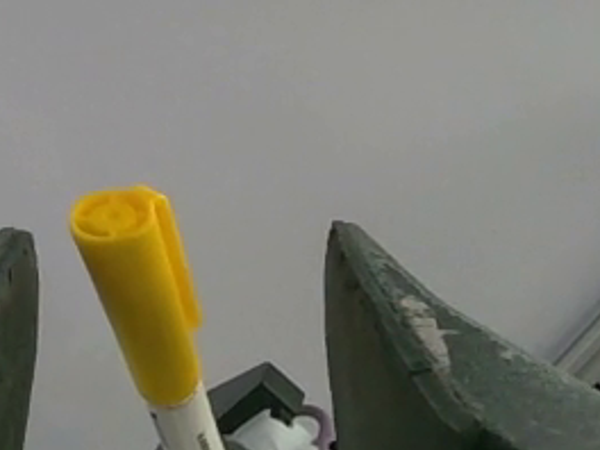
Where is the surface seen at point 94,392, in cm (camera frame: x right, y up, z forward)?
(-16.9, -13.4, 79.9)

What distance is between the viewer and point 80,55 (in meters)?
0.726

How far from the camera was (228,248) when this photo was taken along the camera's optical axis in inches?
30.80

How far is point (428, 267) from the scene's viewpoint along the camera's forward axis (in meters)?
0.812

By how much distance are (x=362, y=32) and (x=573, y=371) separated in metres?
0.326

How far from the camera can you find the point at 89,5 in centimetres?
71.8

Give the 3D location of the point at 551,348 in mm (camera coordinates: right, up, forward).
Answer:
(201, -98, 845)

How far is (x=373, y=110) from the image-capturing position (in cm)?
77.1

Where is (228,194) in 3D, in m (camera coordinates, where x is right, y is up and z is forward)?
(-0.058, 0.025, 0.771)

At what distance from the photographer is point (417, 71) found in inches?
30.27

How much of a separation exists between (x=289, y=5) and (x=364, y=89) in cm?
8.8

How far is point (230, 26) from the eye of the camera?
738 millimetres

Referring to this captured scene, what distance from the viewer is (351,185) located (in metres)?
0.784

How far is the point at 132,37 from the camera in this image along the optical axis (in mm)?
729
